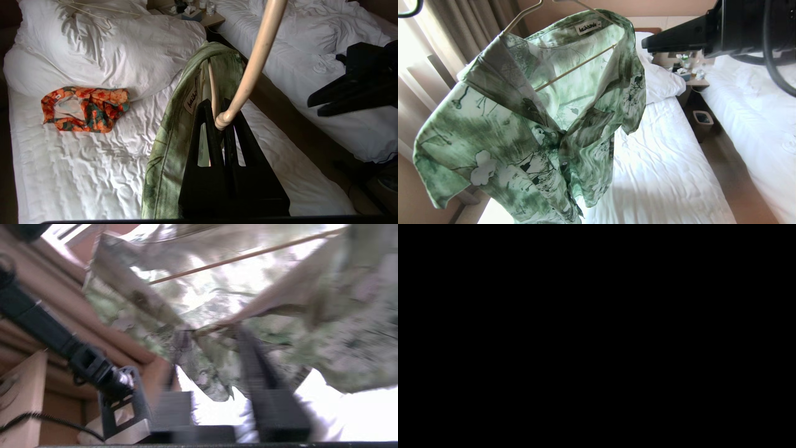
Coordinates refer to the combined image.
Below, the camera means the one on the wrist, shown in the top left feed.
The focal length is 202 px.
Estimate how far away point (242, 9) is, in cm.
180.2
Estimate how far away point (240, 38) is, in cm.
175.5
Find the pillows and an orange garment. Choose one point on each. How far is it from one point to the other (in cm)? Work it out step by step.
Pillows: at (103, 46), depth ≈ 97.9 cm
Orange garment: at (85, 109), depth ≈ 96.3 cm
Gap in the image plane ≈ 31.6 cm
Depth gap = 97.9 - 96.3 = 1.6 cm
Distance = √(gap in the image plane² + depth gap²) = √(31.6² + 1.6²) = 31.6 cm
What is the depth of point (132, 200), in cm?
82.7
